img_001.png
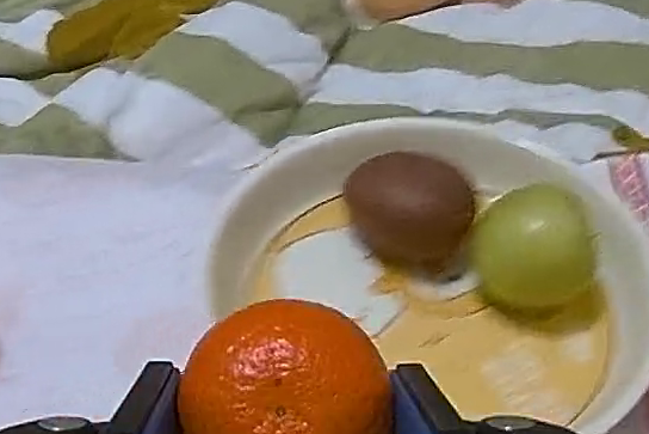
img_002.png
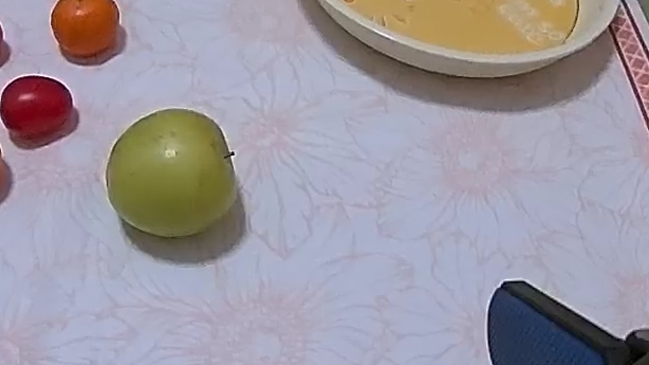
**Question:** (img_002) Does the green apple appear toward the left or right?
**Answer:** left

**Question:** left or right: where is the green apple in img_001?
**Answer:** right

